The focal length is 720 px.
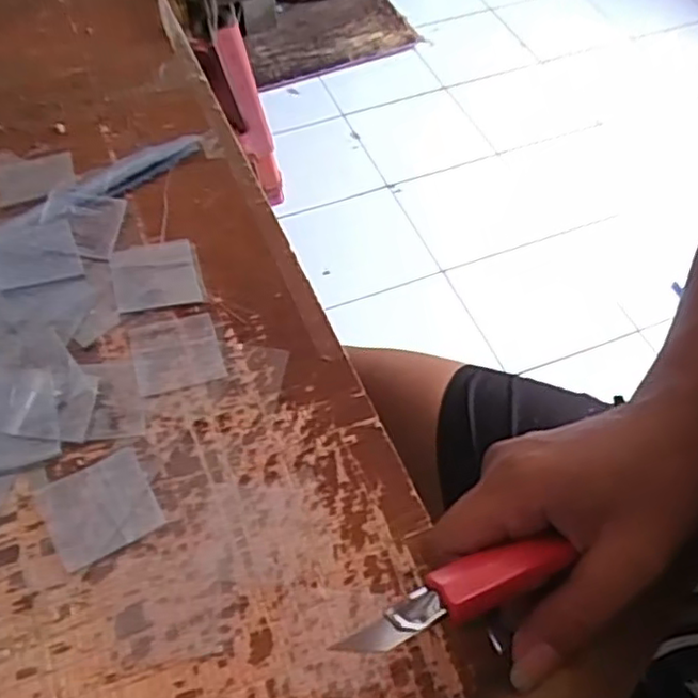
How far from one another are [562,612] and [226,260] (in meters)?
0.266

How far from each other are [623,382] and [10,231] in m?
1.366

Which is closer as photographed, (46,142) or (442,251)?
(46,142)

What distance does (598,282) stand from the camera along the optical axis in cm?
172.6

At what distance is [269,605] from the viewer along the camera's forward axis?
12.31 inches

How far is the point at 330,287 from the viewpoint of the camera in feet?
5.173

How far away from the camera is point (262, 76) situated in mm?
2150

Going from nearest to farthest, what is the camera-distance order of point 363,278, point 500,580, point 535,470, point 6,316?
point 500,580
point 535,470
point 6,316
point 363,278

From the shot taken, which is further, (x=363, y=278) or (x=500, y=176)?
(x=500, y=176)

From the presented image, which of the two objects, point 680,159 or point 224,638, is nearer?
point 224,638

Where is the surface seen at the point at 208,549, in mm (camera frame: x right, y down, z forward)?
(-64, 91, 326)

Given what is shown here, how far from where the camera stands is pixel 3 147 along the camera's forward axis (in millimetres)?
483

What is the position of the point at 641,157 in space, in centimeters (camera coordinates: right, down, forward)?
(71.7, -46.9, 176.4)

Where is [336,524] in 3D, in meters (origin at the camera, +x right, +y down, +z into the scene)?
(-0.006, 0.082, 0.336)

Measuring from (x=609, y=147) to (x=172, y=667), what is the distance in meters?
1.753

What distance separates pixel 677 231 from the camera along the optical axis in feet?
5.724

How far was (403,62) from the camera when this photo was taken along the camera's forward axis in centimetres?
206.6

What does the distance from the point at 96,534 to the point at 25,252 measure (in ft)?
0.596

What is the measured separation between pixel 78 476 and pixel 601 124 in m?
1.743

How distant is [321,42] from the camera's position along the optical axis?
217.7 centimetres

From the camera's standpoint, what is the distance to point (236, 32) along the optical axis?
1385mm

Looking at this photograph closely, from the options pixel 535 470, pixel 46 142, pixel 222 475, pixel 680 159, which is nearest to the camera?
pixel 535 470

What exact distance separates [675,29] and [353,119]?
3.331 ft
